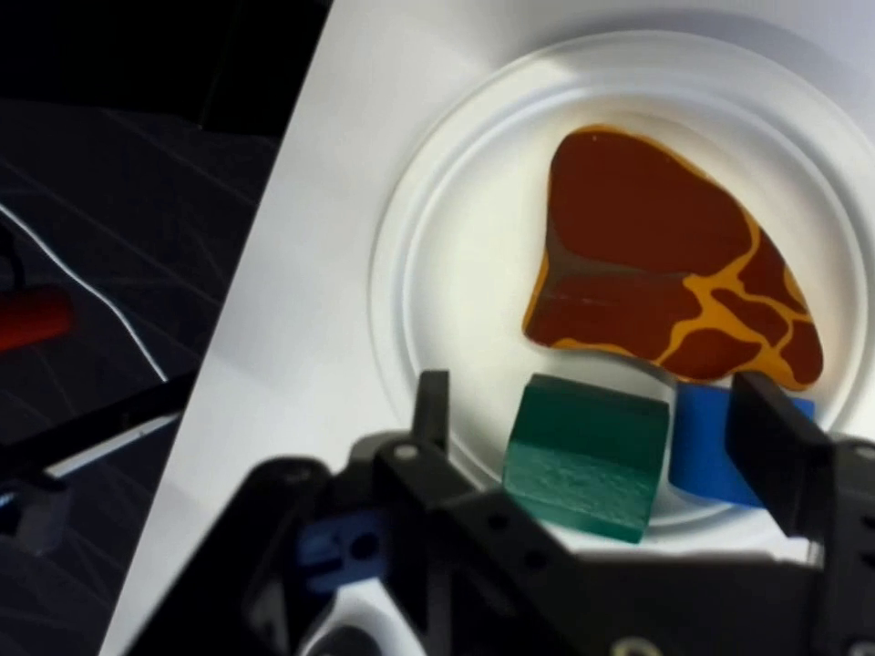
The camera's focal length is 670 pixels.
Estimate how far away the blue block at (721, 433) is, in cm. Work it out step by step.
True size ~ 3.0 cm
Opposite edges: (714, 498), (726, 389)
Apparent size = sqrt((726 - 714)**2 + (498 - 389)**2) = 110 px
Depth = focal length * true size / apparent size = 670 * 3.0 / 110 = 18.3 cm
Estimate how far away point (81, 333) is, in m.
1.20
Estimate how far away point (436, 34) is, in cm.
19.5
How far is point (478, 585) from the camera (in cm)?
8.7
